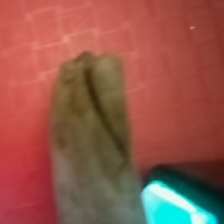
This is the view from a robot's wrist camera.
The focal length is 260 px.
camera range to the surface at column 222, row 40:
3.2 inches
Euclidean the red tray at column 200, row 18–the surface at column 146, row 99:
1.2 inches
the red tray at column 200, row 18 camera range:
3.2 inches
camera-to-surface at column 37, row 187 distance:
2.6 inches
depth at the surface at column 16, row 39:
2.6 inches
